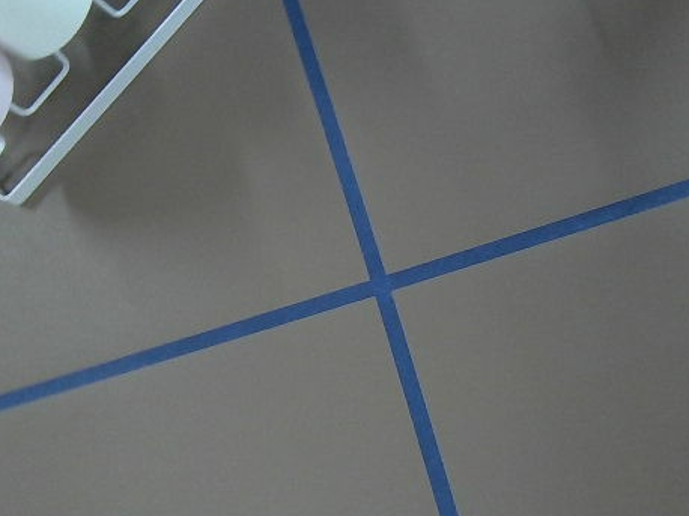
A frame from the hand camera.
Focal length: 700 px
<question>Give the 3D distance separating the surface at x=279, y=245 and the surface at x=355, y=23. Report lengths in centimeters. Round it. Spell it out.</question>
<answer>Fifteen centimetres.</answer>
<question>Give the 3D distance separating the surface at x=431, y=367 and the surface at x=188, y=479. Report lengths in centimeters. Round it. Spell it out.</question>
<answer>Fifteen centimetres.</answer>
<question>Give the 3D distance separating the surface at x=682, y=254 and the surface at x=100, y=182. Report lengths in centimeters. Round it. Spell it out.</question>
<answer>Thirty-five centimetres.</answer>
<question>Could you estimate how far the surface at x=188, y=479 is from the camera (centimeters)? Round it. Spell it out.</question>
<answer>Forty-one centimetres.</answer>
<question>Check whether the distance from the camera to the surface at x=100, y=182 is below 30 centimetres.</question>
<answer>Nope.</answer>
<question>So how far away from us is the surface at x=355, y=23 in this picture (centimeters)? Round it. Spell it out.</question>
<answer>Forty-four centimetres.</answer>
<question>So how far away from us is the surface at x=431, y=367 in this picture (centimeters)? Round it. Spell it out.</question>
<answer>Thirty-nine centimetres.</answer>
